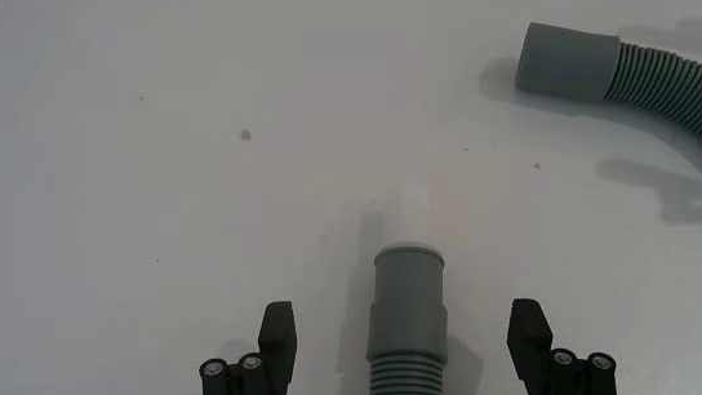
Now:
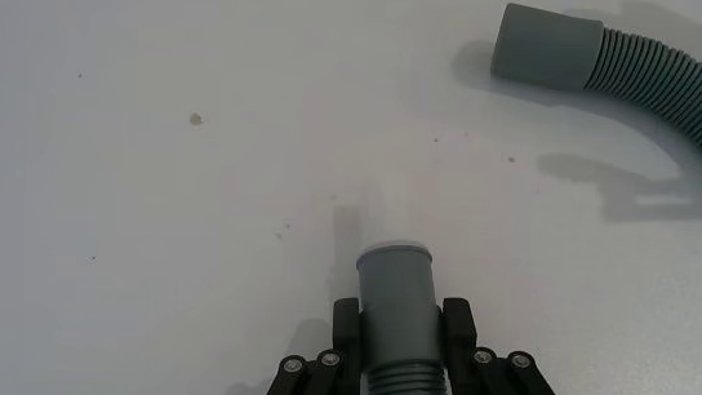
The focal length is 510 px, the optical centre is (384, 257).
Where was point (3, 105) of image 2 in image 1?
[76, 127]
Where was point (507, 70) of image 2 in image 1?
[530, 84]
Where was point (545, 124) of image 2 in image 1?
[567, 133]
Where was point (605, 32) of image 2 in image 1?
[623, 47]
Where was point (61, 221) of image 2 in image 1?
[128, 228]
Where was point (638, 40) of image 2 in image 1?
[653, 53]
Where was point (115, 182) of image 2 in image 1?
[175, 193]
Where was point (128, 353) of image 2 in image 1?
[189, 345]
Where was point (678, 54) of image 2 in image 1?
[692, 65]
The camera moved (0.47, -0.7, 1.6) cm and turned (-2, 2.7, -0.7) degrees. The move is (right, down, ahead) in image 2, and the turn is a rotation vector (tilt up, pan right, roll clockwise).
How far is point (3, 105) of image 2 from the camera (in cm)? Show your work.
Match in image 1: (76, 127)
Lens distortion: small
With the camera's turn undone = (76, 127) rotated by (2, -2.7, 0.7) degrees = (41, 99)
Shift in x = 41 - 3 = 38 px
Pixels from centre = 41 - 384 = -343 px
Depth = (focal length × move right - pixels from centre × move ahead) / shift = (510 × 0.47 - (-343) × 1.6) / 38 = (239.7 - (-548.8)) / 38 = 788.5 / 38 = 20.8 cm
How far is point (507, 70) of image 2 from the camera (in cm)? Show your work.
Match in image 1: (530, 84)
Lens distortion: small
With the camera's turn undone = (530, 84) rotated by (2, -2.7, 0.7) degrees = (508, 68)
Shift in y = 68 - 70 = -2 px, too small to triangulate
Depth ≈ 21.3 cm
